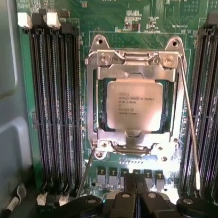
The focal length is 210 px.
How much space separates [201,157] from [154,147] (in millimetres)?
41

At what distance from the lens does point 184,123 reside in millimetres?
166

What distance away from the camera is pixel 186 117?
0.540 feet

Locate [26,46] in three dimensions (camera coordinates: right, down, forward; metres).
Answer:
(-0.064, -0.048, 0.166)

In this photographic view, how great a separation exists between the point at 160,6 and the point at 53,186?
0.175m

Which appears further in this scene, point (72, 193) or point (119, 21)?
point (72, 193)

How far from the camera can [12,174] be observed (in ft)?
0.572

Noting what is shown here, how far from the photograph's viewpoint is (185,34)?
0.151m

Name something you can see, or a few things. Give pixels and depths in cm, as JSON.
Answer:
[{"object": "cpu", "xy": [135, 107], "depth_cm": 16.2}]

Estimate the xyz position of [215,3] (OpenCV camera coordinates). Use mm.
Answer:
(74, -73, 143)

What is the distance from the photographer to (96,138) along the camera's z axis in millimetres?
179

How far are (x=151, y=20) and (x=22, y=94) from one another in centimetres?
11.7

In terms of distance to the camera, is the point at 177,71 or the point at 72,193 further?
the point at 72,193

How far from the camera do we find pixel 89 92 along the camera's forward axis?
6.68 inches

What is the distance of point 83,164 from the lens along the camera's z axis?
19.1 centimetres

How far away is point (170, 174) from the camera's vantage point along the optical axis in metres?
0.182
